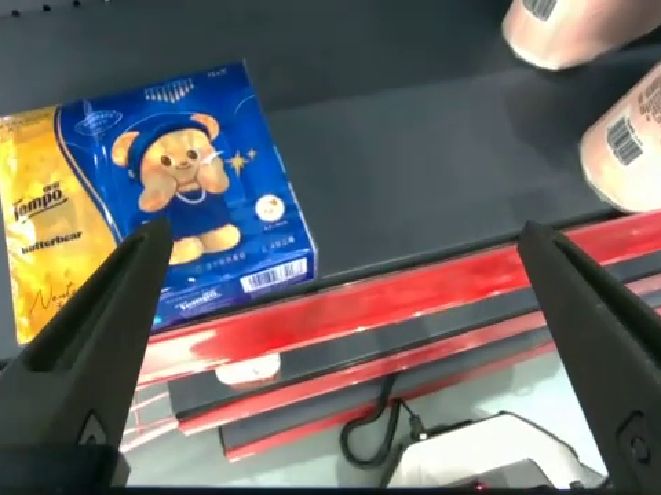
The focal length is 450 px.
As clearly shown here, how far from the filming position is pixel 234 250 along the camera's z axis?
233 millimetres

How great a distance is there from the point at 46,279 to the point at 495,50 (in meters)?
0.36

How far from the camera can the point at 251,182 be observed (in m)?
0.25

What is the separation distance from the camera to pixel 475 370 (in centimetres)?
112.1

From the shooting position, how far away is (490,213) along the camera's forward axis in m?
0.31

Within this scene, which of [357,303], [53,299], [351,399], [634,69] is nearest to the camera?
[53,299]

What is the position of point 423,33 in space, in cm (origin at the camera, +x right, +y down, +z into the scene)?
(7.6, -17.5, 36.9)

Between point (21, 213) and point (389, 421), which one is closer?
point (21, 213)

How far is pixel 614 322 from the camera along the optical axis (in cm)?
8.9

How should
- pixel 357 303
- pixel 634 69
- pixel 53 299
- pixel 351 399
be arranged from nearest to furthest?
pixel 53 299 → pixel 357 303 → pixel 634 69 → pixel 351 399

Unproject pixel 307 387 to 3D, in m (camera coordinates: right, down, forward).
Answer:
(-0.034, 0.211, 0.670)

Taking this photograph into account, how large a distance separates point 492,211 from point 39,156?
284mm

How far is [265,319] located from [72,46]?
0.27 m

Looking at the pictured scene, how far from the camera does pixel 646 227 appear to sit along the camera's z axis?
32.7 centimetres

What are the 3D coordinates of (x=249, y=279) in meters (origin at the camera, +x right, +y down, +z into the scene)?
(-0.043, 0.017, 0.239)

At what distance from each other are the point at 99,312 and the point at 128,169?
0.580 feet

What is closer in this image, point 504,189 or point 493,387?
point 504,189

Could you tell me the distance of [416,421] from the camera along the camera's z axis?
100.6 centimetres

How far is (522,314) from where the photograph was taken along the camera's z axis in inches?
28.40

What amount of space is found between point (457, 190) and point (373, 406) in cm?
85.9

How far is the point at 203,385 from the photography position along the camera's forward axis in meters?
0.65

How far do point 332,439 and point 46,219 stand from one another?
3.310 ft

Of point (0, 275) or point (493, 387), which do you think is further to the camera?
point (493, 387)
